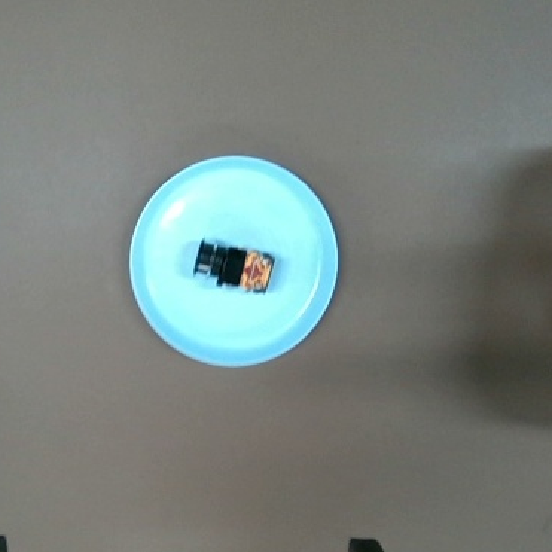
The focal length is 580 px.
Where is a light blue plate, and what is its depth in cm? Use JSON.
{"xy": [241, 203], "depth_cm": 51.4}
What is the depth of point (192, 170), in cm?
50.3
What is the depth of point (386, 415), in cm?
56.2
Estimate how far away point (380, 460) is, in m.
0.572
